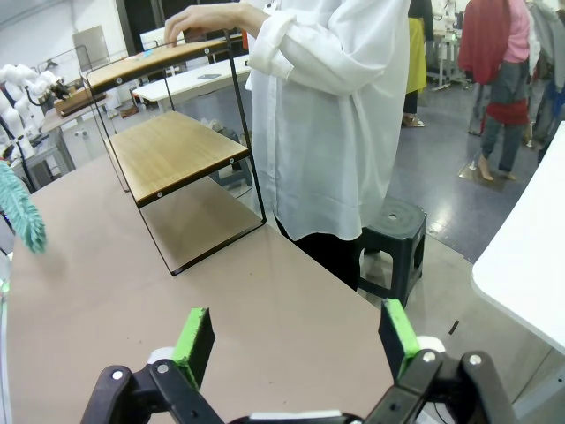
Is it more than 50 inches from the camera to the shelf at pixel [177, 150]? no
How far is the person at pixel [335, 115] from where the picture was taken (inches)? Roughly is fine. The camera is separated from the person at pixel [335, 115] by 23 inches.
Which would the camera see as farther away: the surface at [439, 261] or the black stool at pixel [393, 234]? When the surface at [439, 261] and the black stool at pixel [393, 234] are compared by camera distance, the farther is the surface at [439, 261].
